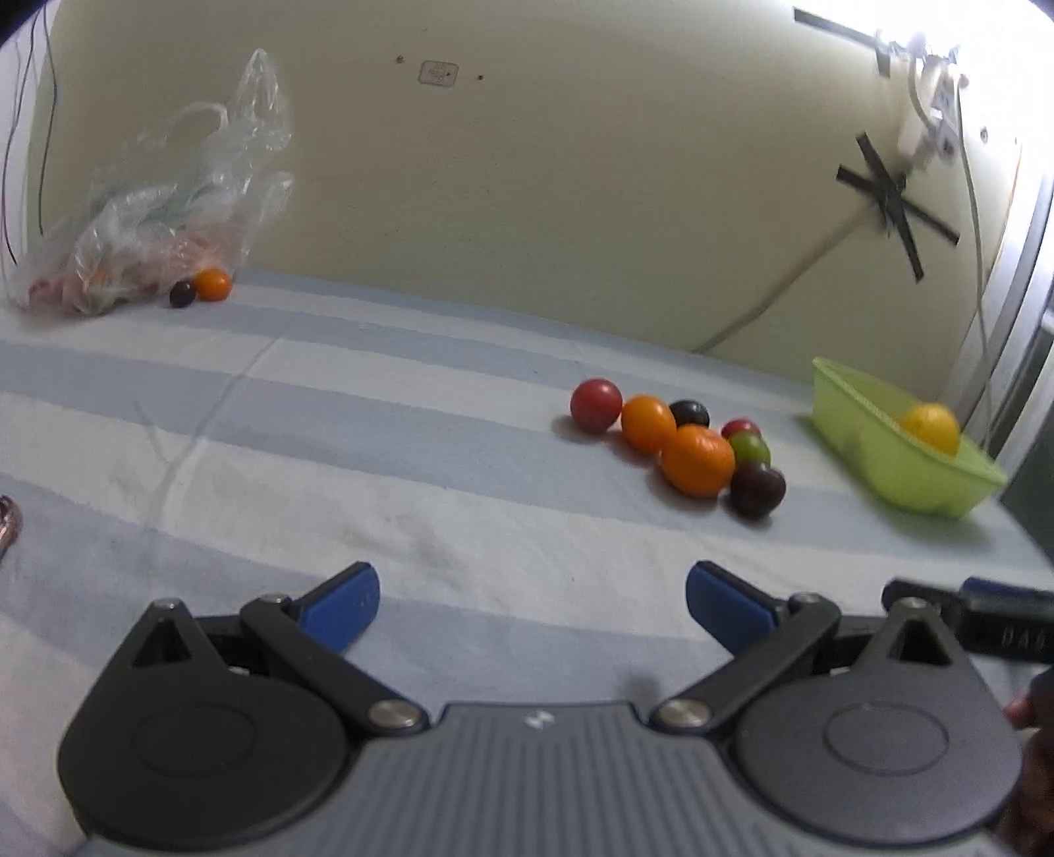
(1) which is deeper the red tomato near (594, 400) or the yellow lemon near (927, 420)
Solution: Looks like the yellow lemon.
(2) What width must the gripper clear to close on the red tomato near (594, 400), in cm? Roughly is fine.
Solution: 3 cm or so.
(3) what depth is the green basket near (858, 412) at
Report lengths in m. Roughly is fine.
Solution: 0.31 m.
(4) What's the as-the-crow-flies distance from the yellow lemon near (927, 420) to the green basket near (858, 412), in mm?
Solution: Around 100 mm, point to point.
